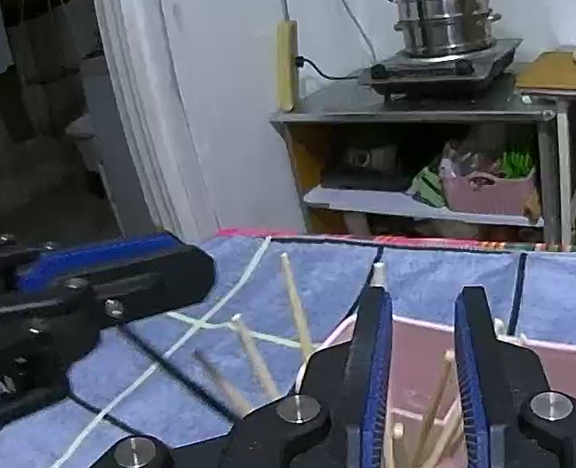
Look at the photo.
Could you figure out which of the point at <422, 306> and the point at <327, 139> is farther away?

point at <327, 139>

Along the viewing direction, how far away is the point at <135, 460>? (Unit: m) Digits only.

0.08

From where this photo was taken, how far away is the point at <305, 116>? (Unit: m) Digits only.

1.35

